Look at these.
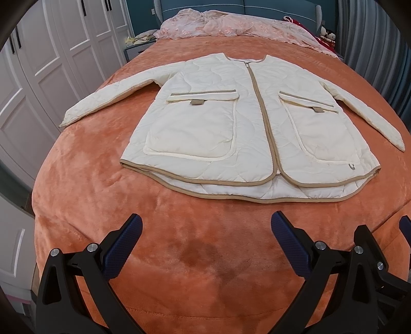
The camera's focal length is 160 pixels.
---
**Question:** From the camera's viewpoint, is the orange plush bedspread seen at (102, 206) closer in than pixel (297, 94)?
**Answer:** Yes.

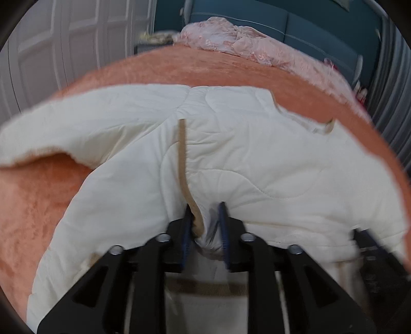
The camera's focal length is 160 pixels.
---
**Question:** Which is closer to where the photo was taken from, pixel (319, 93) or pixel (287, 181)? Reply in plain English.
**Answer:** Pixel (287, 181), it seems.

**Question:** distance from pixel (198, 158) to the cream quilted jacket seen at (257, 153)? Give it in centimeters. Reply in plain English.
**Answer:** 5.0 centimetres

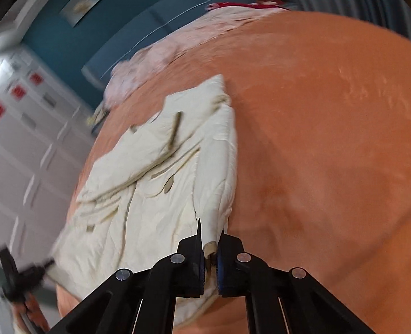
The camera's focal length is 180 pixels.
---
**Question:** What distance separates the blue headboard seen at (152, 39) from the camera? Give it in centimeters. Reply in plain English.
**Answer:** Looks like 134.9 centimetres.

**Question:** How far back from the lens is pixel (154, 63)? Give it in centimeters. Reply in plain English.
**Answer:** Approximately 117.6 centimetres.

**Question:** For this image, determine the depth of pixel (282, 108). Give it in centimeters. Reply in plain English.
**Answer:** I'd estimate 29.3 centimetres.

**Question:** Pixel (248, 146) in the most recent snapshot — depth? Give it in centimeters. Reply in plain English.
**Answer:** Close to 28.6 centimetres.

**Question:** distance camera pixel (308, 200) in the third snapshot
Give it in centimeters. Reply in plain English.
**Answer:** Roughly 18.2 centimetres from the viewpoint.

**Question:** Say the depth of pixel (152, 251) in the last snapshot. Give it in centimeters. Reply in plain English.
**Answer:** The camera is 20.3 centimetres from pixel (152, 251) in the last snapshot.

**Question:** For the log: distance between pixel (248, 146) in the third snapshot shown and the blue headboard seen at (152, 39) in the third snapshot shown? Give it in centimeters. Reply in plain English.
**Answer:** About 173.1 centimetres, straight-line.

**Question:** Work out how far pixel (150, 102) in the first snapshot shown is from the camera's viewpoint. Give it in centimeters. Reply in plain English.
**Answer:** I'd say 36.9 centimetres.

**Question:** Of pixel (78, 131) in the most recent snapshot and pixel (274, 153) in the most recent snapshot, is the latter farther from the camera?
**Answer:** No.

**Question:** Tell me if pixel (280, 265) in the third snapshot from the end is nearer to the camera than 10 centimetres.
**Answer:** No.

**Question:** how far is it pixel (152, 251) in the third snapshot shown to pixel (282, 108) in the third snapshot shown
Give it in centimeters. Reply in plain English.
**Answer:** They're about 31.6 centimetres apart.

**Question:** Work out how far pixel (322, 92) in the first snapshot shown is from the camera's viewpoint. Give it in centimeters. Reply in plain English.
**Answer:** I'd say 32.0 centimetres.

